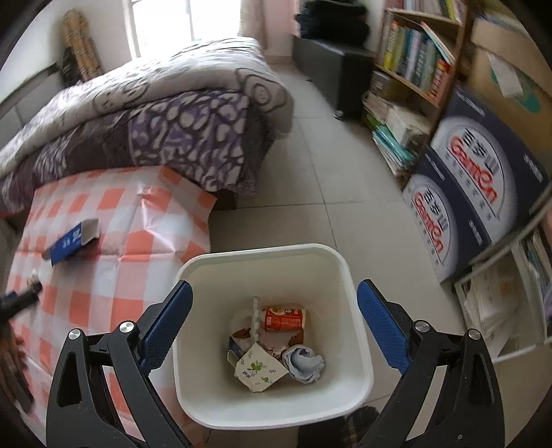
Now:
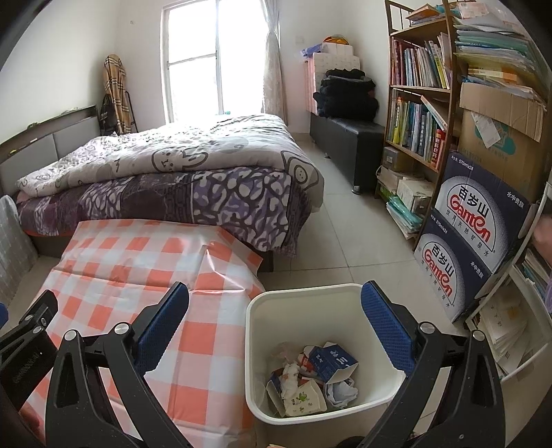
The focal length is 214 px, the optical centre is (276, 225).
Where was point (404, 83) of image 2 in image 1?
[402, 7]
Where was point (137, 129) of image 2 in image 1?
[103, 72]
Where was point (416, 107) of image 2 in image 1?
[416, 34]
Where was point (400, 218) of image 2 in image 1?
[388, 152]
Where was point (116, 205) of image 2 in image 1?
[62, 163]
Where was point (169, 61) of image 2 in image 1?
[132, 1]
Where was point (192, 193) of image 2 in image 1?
[130, 133]
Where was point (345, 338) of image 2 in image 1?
[309, 301]
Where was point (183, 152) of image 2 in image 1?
[124, 88]
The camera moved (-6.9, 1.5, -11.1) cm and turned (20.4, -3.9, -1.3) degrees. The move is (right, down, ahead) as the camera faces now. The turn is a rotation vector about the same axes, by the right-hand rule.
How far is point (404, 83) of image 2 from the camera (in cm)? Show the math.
In image 1: (402, 7)
Lens distortion: too large to triangulate
Depth ≈ 70.3 cm
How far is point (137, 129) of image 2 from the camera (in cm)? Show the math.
In image 1: (103, 72)
Lens distortion: too large to triangulate
Depth ≈ 220.6 cm
